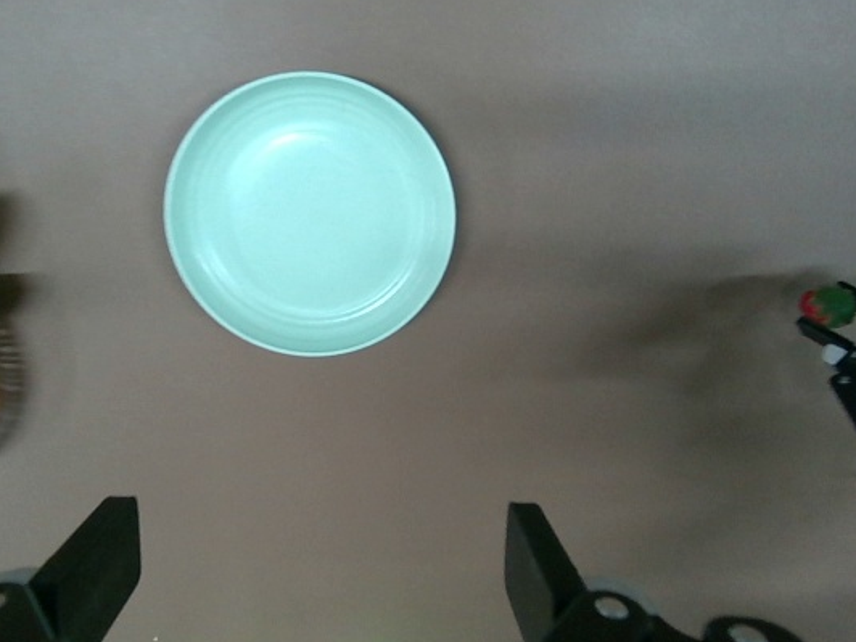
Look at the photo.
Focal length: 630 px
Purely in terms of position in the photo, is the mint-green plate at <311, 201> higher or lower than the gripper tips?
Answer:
Higher.
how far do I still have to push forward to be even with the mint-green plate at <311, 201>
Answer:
About 29 cm.
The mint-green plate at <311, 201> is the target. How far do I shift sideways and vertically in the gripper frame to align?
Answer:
Left by 3 cm, then up by 11 cm.
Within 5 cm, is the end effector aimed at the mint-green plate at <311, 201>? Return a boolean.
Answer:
False
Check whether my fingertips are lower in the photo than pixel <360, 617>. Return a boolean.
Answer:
False.
